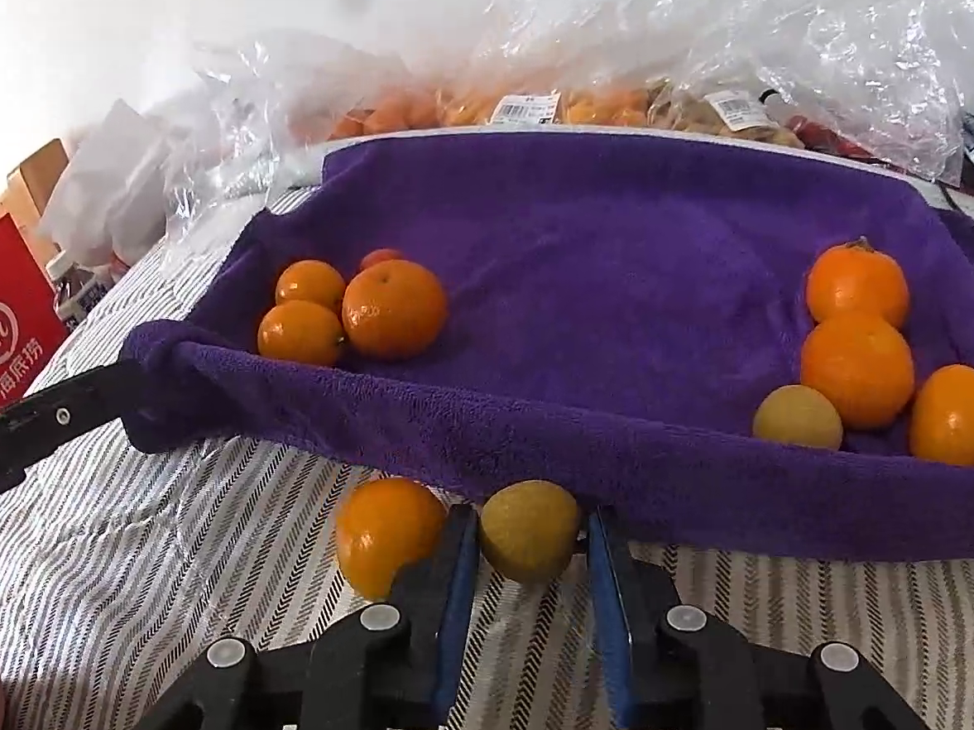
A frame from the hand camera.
The yellow-green fruit is approximately 22 millimetres in width.
The purple towel-lined tray at x=605, y=424 lies at a distance from the yellow-green fruit at x=530, y=527 of about 32 millimetres.
